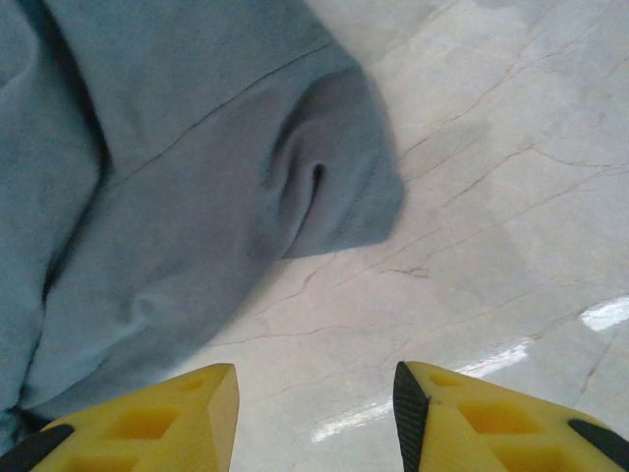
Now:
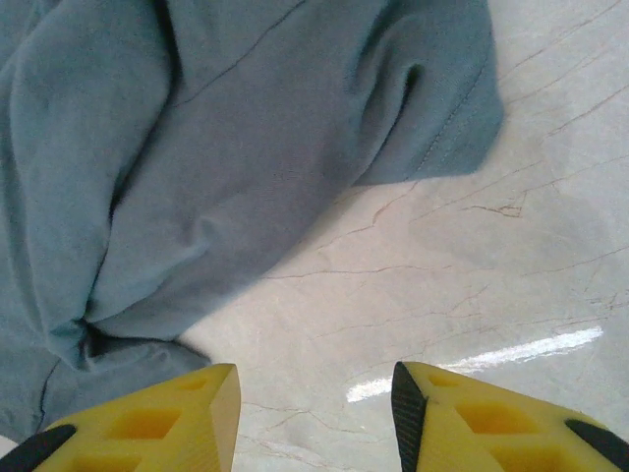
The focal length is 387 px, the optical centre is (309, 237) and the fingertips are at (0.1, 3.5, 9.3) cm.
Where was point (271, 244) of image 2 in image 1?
[209, 317]
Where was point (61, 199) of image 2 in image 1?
out of view
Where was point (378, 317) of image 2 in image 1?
[317, 375]
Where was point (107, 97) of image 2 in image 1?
[35, 187]
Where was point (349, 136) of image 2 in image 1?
[269, 222]
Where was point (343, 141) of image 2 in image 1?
[265, 226]
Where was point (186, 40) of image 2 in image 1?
[113, 134]
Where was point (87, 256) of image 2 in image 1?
[20, 341]
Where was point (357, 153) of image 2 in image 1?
[278, 236]
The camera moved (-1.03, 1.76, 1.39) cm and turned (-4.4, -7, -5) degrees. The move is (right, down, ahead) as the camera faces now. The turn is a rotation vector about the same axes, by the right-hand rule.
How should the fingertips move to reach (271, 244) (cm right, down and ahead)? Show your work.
Same point in image 1: (209, 317)
Lens distortion: small
With the camera's turn undone = (209, 317) rotated by (4.4, 7, 5) degrees = (254, 278)
Disparity in y = 278 - 244 = 34 px
Pixels from centre = 278 - 237 = 41 px
Depth = (focal length * move down - pixels from centre * move ahead) / disparity = (387 * 1.76 - 41 * 1.39) / 34 = (681.12 - 56.99) / 34 = 624.13 / 34 = 18.4 cm
Right of the camera = (x - centre x) * depth / focal length = (271 - 309) * 18.4 / 387 = -1.8 cm
Down from the camera = (y - centre y) * depth / focal length = (244 - 237) * 18.4 / 387 = 0.3 cm
Offset = (right, down, depth) - fingertips = (-1.8, 0.3, 18.4) - (0.1, 3.5, 9.3) = (-1.9, -3.2, 9.1) cm
Would closing now pinch that exact spot? no
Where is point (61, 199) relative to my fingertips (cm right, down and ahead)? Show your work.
Same point in image 1: out of view, so can't triangulate
Depth ≈ 21.3 cm
Right of the camera ≈ -13.8 cm
Down from the camera ≈ -2.1 cm
Offset = (right, down, depth) - fingertips = (-13.8, -2.1, 21.3) - (0.1, 3.5, 9.3) = (-13.9, -5.6, 12.0) cm
Would closing now pinch that exact spot? no
